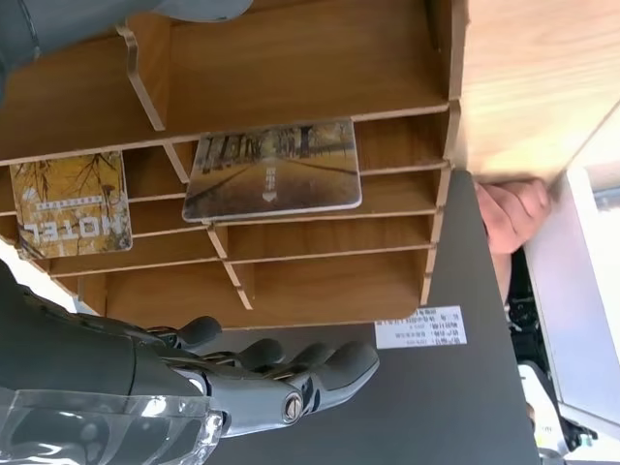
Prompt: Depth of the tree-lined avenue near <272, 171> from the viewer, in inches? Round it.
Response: 6 in

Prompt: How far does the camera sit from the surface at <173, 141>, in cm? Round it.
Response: 15 cm

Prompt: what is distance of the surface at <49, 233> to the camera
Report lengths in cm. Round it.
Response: 18 cm

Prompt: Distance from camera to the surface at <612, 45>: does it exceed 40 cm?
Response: no

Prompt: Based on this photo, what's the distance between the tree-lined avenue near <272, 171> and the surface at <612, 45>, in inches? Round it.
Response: 10 in

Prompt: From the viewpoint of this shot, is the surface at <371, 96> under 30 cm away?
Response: yes

